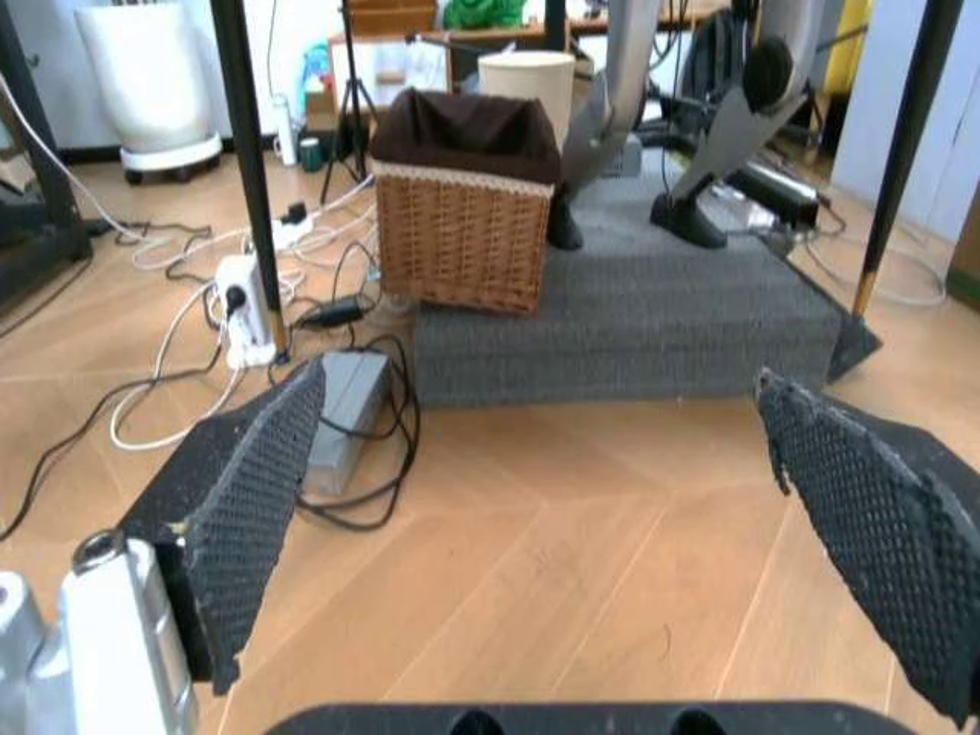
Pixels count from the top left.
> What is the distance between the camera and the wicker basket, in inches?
33.7
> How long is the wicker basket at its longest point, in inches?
11.3
